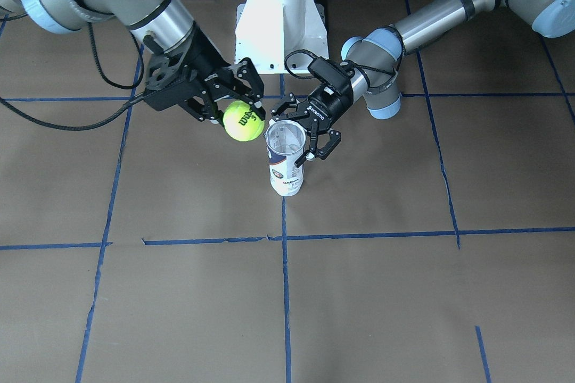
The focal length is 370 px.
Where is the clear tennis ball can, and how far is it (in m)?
(285, 140), 0.772 m
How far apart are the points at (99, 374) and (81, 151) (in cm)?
51.7
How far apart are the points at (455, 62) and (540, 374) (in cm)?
81.9
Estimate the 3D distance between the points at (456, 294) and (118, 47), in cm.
109.2
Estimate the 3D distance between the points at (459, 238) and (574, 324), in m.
0.287
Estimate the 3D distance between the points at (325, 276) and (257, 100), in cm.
41.2
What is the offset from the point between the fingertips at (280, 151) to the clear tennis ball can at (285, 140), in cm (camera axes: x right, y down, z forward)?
0.6, -3.0, 5.2
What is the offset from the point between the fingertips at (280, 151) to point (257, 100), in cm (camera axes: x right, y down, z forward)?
-2.8, -6.8, -12.6
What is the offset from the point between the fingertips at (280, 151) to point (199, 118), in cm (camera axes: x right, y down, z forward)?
-12.6, -4.1, -11.0
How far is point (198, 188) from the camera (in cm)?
87.8
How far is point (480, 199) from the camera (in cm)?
89.6
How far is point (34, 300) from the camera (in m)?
0.756
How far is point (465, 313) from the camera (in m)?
0.783
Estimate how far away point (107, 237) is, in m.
0.814
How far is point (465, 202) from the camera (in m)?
0.890
